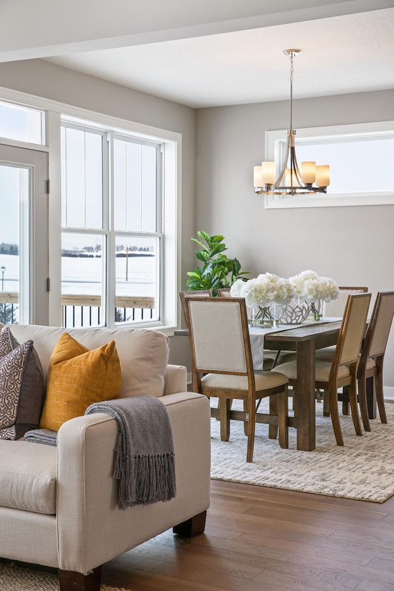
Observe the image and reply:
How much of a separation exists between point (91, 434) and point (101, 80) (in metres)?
4.31

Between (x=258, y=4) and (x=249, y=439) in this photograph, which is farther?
(x=249, y=439)

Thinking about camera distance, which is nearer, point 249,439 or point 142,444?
point 142,444

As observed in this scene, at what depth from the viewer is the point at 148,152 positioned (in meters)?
7.02

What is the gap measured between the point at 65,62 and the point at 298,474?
3520 millimetres

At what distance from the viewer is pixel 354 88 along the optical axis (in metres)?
6.51

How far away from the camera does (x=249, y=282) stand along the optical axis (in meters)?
4.82

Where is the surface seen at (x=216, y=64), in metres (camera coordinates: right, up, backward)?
(0.15, 1.84, -5.68)

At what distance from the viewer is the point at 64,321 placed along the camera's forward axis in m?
5.89

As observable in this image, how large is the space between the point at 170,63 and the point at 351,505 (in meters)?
3.67

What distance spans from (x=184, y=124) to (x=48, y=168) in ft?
7.29

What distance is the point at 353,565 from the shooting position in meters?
2.85

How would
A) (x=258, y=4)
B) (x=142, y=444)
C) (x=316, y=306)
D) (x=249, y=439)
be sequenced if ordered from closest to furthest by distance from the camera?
(x=142, y=444)
(x=258, y=4)
(x=249, y=439)
(x=316, y=306)

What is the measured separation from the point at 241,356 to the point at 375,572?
70.0 inches

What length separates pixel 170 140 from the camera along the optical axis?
705 centimetres

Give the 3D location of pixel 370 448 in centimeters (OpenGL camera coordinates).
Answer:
(113, -100, -465)

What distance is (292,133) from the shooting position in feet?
17.9

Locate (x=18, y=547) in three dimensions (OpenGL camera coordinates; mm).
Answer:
(-644, -911, -2578)

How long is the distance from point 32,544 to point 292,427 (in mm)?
2865

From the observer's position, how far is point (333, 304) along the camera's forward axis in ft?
20.2

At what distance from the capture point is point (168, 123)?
7008mm

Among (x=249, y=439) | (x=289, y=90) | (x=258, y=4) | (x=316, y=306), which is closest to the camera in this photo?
(x=258, y=4)

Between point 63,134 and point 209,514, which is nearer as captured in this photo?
point 209,514
